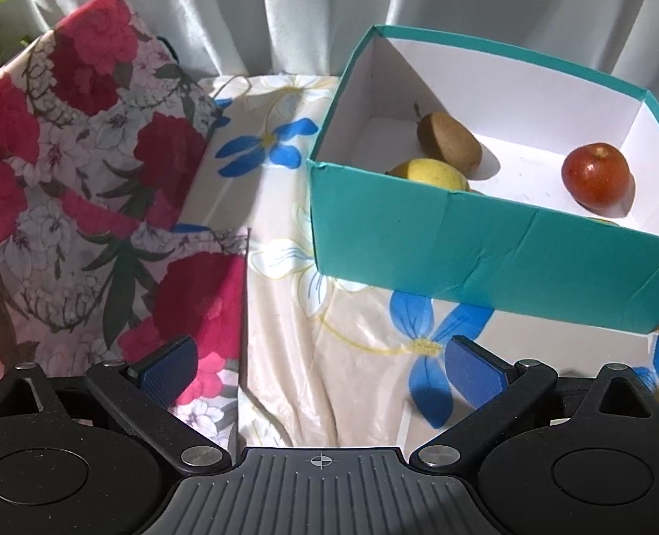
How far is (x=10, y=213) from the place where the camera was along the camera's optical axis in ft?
0.674

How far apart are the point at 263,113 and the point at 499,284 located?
30.8cm

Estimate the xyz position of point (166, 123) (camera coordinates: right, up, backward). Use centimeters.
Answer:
(-14.9, 13.0, -33.0)

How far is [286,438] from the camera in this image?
23.2 centimetres

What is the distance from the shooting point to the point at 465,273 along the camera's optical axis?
0.825 ft

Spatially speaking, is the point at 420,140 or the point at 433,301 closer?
the point at 433,301

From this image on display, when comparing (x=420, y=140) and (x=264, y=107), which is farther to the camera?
(x=264, y=107)

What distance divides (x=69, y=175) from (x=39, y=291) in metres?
0.095

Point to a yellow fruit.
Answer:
(432, 173)

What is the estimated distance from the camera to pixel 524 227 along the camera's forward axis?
0.202 metres

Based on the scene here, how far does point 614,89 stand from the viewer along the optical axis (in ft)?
0.941

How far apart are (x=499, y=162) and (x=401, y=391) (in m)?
0.247

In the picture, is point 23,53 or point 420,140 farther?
point 420,140

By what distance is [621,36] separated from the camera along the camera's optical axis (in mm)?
368

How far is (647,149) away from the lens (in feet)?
0.929

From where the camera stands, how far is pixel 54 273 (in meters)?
0.232

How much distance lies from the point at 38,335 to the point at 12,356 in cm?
2.5

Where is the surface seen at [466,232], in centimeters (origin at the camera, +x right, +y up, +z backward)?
(7.8, 1.9, -21.9)
